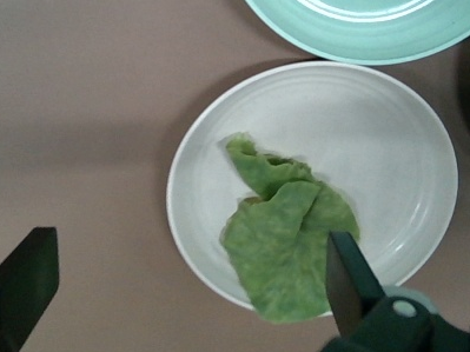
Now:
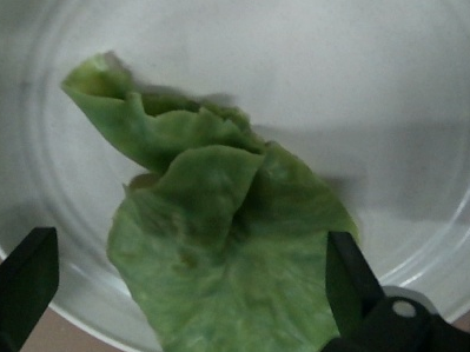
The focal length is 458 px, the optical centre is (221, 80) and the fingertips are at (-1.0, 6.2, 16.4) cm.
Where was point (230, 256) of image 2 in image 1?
[296, 243]
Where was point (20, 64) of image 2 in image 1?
[201, 135]
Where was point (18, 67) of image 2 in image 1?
[200, 137]
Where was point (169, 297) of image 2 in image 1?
[262, 265]
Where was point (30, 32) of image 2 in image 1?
[211, 121]
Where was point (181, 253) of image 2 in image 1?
[276, 238]
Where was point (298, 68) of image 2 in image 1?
[338, 145]
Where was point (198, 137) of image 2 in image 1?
[290, 177]
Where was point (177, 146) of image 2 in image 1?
[279, 181]
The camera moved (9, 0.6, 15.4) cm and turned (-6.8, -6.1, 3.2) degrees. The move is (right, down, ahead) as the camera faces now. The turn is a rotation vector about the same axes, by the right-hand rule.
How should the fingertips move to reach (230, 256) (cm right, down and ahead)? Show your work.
Same point in image 1: (296, 243)
Lens distortion: small
Without the rotation = (296, 243) rotated by (6.8, 6.1, -3.2) degrees = (351, 181)
Shift in x = 351 - 230 = 121 px
Pixels from centre = 351 - 221 = 130 px
Depth = (focal length × move right - pixels from centre × move ahead) / shift = (458 × 9 - 130 × 15.4) / 121 = (4122 - 2002) / 121 = 2120 / 121 = 17.5 cm
Right of the camera = (x - centre x) × depth / focal length = (230 - 221) × 17.5 / 458 = 0.3 cm
Down from the camera = (y - centre y) × depth / focal length = (256 - 80) × 17.5 / 458 = 6.7 cm
Offset = (right, down, depth) - fingertips = (0.3, 6.7, 17.5) - (-1.0, 6.2, 16.4) = (1.3, 0.5, 1.1) cm
Between the fingers? maybe
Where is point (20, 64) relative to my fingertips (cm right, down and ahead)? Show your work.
Same point in image 1: (201, 135)
Lens distortion: small
Without the rotation = (201, 135) rotated by (6.8, 6.1, -3.2) degrees = (251, 80)
Shift in x = 251 - 20 = 231 px
Pixels from centre = 251 - 221 = 30 px
Depth = (focal length × move right - pixels from centre × move ahead) / shift = (458 × 9 - 30 × 15.4) / 231 = (4122 - 462) / 231 = 3660 / 231 = 15.8 cm
Right of the camera = (x - centre x) × depth / focal length = (20 - 221) × 15.8 / 458 = -6.9 cm
Down from the camera = (y - centre y) × depth / focal length = (64 - 80) × 15.8 / 458 = -0.6 cm
Offset = (right, down, depth) - fingertips = (-6.9, -0.6, 15.8) - (-1.0, 6.2, 16.4) = (-5.9, -6.8, -0.6) cm
Between the fingers? no
